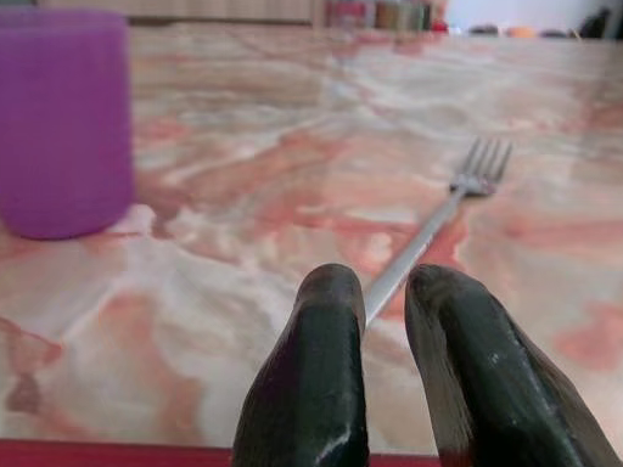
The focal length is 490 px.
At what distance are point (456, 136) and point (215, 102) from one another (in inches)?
7.67

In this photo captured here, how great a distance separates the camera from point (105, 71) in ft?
0.595

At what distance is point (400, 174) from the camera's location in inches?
10.58

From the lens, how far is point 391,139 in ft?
1.054

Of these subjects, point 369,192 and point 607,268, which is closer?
point 607,268

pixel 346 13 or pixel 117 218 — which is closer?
pixel 117 218

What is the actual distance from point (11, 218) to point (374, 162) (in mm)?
181

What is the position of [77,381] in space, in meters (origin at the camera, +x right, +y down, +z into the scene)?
(-0.067, 0.042, 0.141)

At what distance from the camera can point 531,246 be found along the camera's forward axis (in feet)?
0.667

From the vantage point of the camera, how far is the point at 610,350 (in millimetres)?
151

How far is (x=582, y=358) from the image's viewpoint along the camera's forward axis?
14.8cm

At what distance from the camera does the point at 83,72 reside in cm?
17.4

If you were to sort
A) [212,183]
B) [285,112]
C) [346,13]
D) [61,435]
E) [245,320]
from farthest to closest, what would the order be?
1. [346,13]
2. [285,112]
3. [212,183]
4. [245,320]
5. [61,435]

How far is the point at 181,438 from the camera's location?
0.408 feet

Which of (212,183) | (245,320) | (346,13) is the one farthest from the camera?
(346,13)

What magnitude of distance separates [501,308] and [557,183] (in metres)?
0.216

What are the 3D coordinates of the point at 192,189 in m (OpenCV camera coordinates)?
(-0.061, -0.023, 0.252)

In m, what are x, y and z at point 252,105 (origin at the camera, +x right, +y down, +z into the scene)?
(-0.047, -0.103, 0.395)

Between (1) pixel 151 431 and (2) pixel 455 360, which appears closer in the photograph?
(2) pixel 455 360

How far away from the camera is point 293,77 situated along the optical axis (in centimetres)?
48.6

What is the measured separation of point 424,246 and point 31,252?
159 millimetres

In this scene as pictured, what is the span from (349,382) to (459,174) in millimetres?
225
